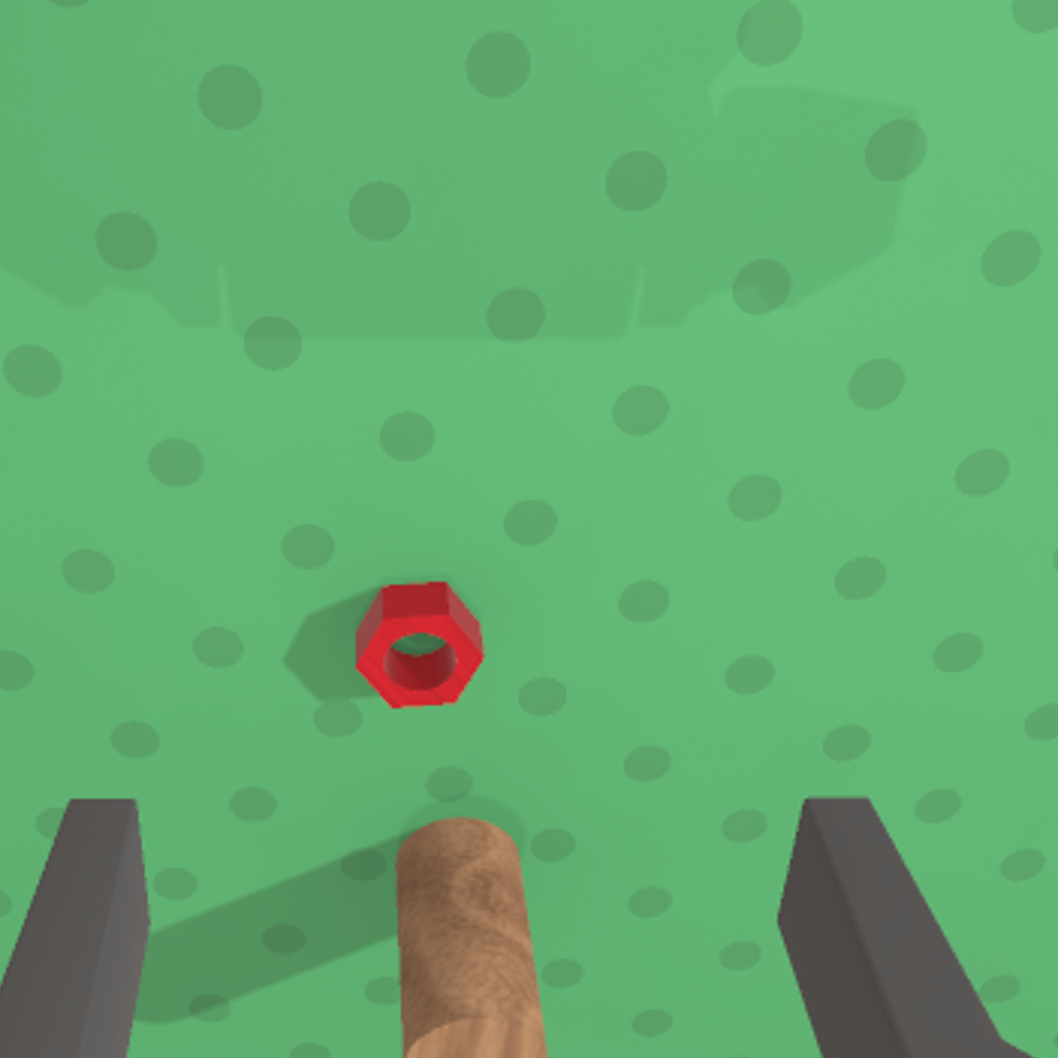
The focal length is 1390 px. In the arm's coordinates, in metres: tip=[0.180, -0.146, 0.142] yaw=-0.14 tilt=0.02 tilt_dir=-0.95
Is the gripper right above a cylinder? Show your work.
Cylinder: at (465, 960)
Where the gripper would land: (420, 382)
Offset right in the image ≈ 0.008 m
Offset up in the image ≈ -0.094 m
Image right, in the arm's axes = (cos(yaw), sin(yaw)) = (cos(-0.14), sin(-0.14)) = (0.990, -0.140)
Image up, in the arm's axes = (-sin(yaw), cos(yaw)) = (0.140, 0.990)
Move = offset right * image right + offset up * image up = 0.008 * (0.990, -0.140) + (-0.094) * (0.140, 0.990) = (-0.005, -0.094) m
Goal = tip + move = (0.180, -0.146) + (-0.005, -0.094) = (0.175, -0.240) m
Distance to move = sqrt((-0.005)^2 + (-0.094)^2) = 0.094 m
Lined up (within 0.02 m)? 0.094 >= 0.02, so no
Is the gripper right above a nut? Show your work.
Nut: at (417, 670)
Where the gripper would land: (420, 382)
Offset right in the image ≈ 0.001 m
Offset up in the image ≈ -0.054 m
Image right, in the arm's axes = (cos(yaw), sin(yaw)) = (cos(-0.14), sin(-0.14)) = (0.990, -0.140)
Image up, in the arm's axes = (-sin(yaw), cos(yaw)) = (0.140, 0.990)
Move = offset right * image right + offset up * image up = 0.001 * (0.990, -0.140) + (-0.054) * (0.140, 0.990) = (-0.007, -0.054) m
Goal = tip + move = (0.180, -0.146) + (-0.007, -0.054) = (0.173, -0.200) m
Distance to move = sqrt((-0.007)^2 + (-0.054)^2) = 0.054 m
Lined up (within 0.02 m)? 0.054 >= 0.02, so no
